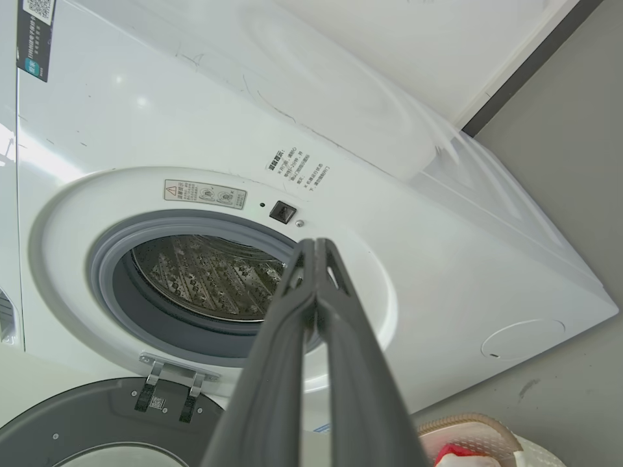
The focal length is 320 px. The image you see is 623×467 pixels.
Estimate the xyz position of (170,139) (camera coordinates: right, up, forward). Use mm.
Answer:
(-119, 79, 267)

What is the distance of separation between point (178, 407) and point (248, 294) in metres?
0.314

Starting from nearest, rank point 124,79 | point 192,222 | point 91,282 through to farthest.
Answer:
point 124,79
point 192,222
point 91,282

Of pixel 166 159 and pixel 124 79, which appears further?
pixel 166 159

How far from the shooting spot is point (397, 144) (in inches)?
14.62

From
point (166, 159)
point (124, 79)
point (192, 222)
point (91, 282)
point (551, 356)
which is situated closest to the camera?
point (124, 79)

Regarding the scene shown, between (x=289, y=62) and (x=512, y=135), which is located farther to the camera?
(x=512, y=135)

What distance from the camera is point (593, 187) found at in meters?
0.541

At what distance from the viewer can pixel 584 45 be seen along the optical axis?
659mm

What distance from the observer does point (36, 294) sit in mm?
426

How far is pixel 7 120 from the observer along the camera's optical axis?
263 millimetres

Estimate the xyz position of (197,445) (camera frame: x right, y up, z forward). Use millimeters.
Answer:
(-190, -354, 529)

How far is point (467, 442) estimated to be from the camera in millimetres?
458

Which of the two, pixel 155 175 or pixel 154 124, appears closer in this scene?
pixel 154 124

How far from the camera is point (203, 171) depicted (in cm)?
30.9

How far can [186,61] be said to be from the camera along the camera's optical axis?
230mm

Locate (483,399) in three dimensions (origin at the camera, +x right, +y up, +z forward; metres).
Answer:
(0.304, -0.295, 0.561)

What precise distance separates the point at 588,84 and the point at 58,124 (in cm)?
87.4

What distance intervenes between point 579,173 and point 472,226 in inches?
16.87

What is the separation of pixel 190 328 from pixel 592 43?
996 millimetres

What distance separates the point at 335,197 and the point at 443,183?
14.2 cm

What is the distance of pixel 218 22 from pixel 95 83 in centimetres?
15.3

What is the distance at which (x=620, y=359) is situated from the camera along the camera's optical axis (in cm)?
41.4
